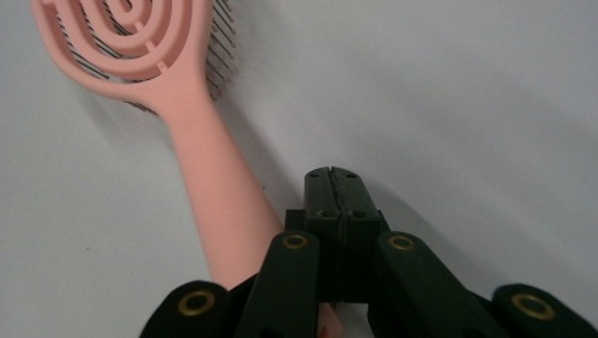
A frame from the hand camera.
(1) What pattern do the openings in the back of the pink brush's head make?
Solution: They make a pattern of curved, concentric loops.
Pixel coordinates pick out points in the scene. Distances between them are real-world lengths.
(2) What's the as-the-crow-flies distance from the point at (23, 121) to the point at (542, 235)?
Solution: 9.1 in.
(3) Depth of the point at (23, 121) from the viewer?
Solution: 6.1 in.
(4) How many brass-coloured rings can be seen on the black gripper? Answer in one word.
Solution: Four
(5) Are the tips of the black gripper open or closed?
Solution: Closed together
